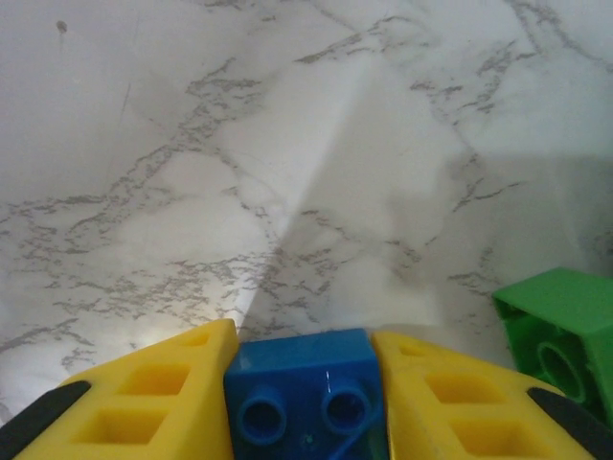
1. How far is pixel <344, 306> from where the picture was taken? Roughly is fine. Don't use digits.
Nine centimetres
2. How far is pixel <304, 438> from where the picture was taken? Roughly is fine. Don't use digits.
Eight centimetres
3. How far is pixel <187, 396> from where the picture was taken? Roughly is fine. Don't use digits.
Six centimetres
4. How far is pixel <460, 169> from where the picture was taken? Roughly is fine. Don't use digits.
Nine centimetres
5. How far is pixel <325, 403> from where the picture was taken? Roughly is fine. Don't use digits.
Eight centimetres
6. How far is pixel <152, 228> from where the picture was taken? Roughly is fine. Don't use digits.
Nine centimetres
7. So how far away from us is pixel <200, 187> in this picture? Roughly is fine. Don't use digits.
Nine centimetres
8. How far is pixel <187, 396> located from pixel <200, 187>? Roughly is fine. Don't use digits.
Five centimetres
